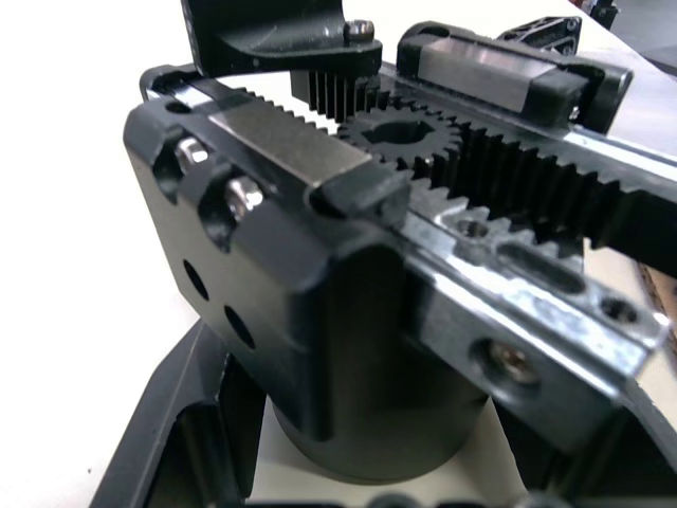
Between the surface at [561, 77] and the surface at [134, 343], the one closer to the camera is the surface at [561, 77].
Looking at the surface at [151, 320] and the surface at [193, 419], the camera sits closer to the surface at [193, 419].
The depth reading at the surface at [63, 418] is three inches.
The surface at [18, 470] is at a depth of three inches.
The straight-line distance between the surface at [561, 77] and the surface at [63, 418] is four inches.
